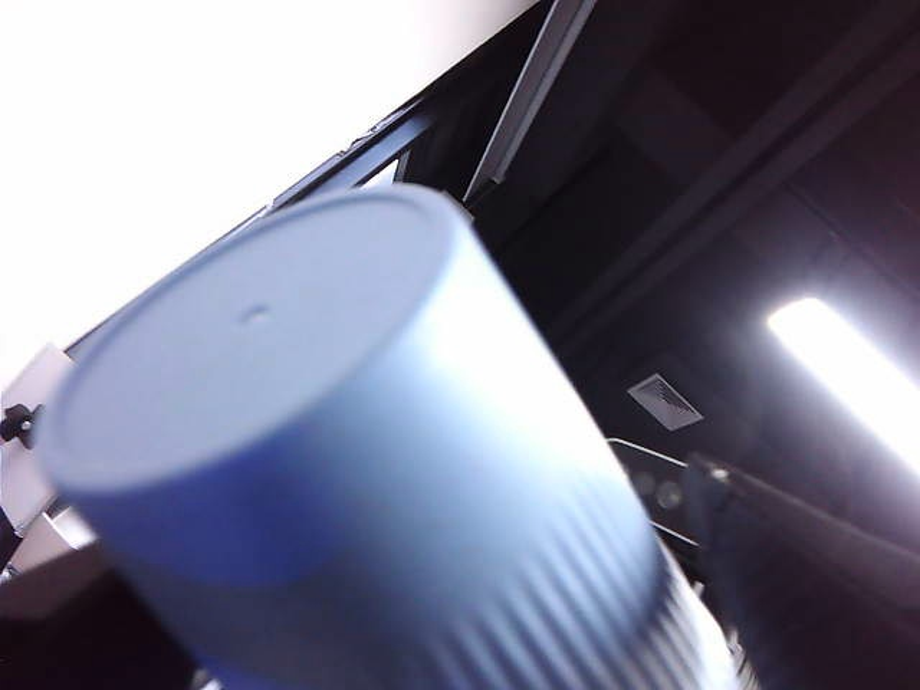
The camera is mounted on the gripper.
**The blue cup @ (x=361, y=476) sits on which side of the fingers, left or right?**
The blue cup @ (x=361, y=476)? left.

